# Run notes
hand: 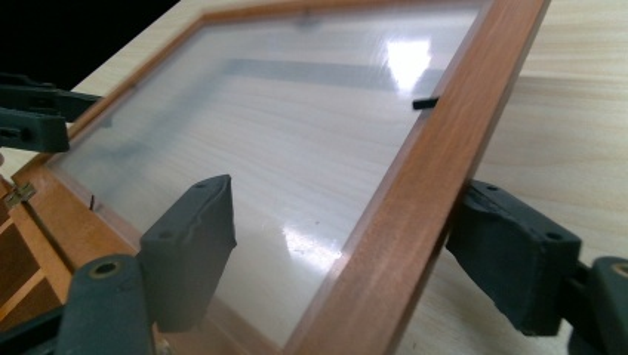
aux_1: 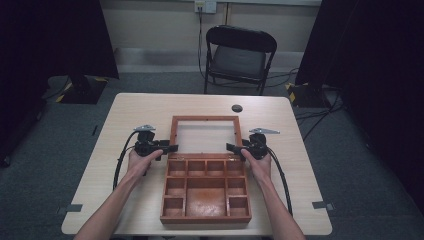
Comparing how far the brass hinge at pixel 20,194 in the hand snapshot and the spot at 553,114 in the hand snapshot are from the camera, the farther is the brass hinge at pixel 20,194 in the hand snapshot.
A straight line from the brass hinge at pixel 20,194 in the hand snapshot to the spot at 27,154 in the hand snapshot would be 23.9 cm long.
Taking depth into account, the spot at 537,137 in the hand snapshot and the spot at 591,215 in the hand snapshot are 4.1 cm apart.
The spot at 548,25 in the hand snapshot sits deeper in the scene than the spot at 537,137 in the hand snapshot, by 3.8 cm.
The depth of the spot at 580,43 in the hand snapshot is 16.4 cm.
